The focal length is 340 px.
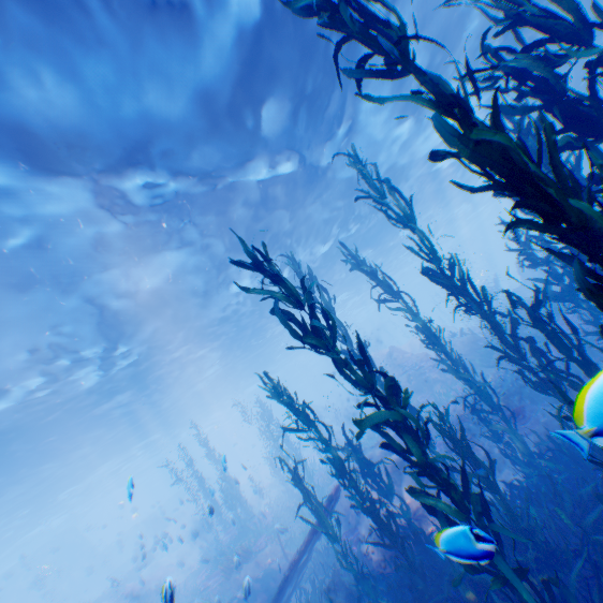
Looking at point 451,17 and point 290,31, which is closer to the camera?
point 290,31

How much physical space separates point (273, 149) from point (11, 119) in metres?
7.40

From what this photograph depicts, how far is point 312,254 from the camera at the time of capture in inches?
922

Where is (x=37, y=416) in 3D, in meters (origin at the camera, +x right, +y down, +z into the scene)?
(-13.56, 5.93, 18.12)

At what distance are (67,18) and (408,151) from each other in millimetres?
16995

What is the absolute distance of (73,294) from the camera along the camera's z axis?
40.4 feet

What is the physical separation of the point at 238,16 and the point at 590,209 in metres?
8.96

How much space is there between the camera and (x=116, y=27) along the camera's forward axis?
6862 mm

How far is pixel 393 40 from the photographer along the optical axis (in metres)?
3.07

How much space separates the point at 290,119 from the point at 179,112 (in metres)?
4.03

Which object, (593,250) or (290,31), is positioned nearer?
(593,250)

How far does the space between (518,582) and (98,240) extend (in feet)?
40.6

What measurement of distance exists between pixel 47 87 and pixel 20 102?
0.58m

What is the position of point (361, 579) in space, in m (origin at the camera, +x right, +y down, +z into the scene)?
(1.25, 5.79, 7.07)

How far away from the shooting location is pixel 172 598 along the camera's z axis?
16.1 feet

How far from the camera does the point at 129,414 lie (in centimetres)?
2728

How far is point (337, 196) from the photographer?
18.6 metres

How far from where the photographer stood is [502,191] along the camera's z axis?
8.58ft

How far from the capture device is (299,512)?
19428 mm

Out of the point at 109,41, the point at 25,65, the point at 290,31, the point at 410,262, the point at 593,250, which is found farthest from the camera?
the point at 410,262

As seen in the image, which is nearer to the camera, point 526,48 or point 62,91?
point 526,48

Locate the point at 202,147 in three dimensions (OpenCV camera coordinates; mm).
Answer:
(-2962, -4631, 10462)

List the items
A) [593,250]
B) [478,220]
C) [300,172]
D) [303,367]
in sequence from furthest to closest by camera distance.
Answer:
[303,367], [478,220], [300,172], [593,250]
